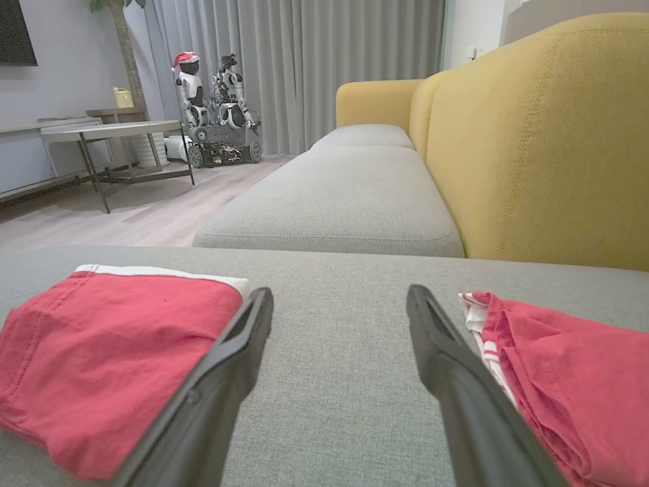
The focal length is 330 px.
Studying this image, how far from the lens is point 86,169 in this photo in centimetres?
252.9

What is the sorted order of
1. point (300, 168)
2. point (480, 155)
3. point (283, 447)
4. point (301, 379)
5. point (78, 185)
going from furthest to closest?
point (78, 185) > point (300, 168) > point (480, 155) > point (301, 379) > point (283, 447)

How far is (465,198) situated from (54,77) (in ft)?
10.517

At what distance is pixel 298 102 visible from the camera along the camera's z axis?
3.654 metres

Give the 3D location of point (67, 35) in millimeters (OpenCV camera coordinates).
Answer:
(-1993, -1617, 2686)

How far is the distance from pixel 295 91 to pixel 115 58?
166.9cm

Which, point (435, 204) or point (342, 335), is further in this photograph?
point (435, 204)

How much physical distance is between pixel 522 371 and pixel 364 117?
9.314 ft

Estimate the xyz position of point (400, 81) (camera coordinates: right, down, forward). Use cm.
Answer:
(60.0, -126.9, 270.1)

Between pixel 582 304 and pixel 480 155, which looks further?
pixel 480 155

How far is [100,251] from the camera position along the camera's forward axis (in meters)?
0.527

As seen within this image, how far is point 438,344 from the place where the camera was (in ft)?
0.260

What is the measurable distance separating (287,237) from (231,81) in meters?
3.168

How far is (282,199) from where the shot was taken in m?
0.768

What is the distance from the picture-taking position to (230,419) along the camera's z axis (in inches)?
2.82

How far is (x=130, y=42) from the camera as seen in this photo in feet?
10.324

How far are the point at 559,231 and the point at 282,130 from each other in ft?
11.821

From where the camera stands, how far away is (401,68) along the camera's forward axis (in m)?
3.369

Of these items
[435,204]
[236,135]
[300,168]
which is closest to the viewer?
[435,204]

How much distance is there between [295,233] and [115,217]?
67.49 inches

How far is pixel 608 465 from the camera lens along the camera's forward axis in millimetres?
135

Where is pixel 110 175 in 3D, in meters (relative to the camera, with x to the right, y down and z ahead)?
(-1.655, -0.524, 2.661)

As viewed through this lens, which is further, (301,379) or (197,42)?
(197,42)
